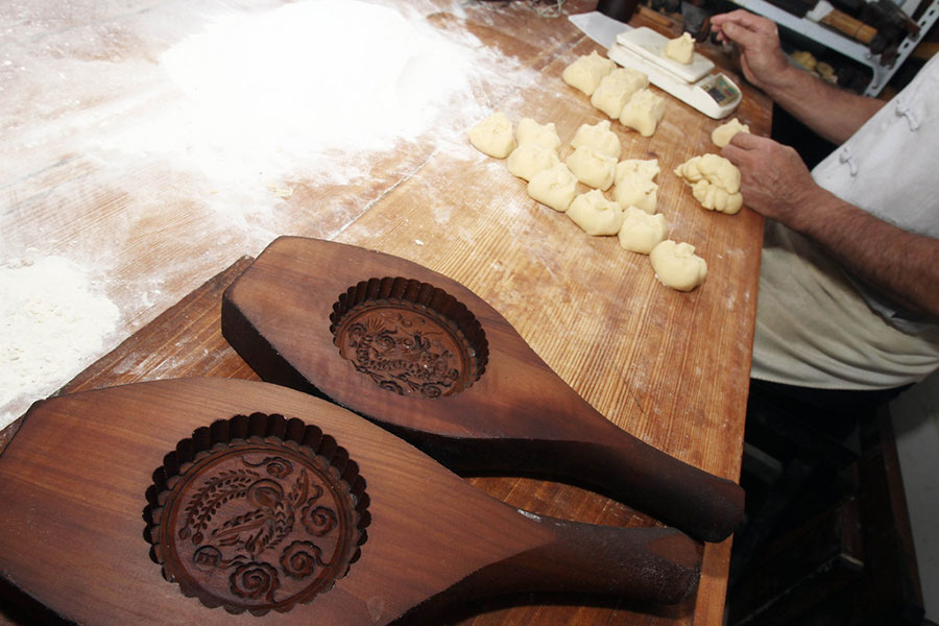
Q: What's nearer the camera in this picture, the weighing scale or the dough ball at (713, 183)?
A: The dough ball
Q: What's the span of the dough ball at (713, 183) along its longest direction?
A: About 86 mm
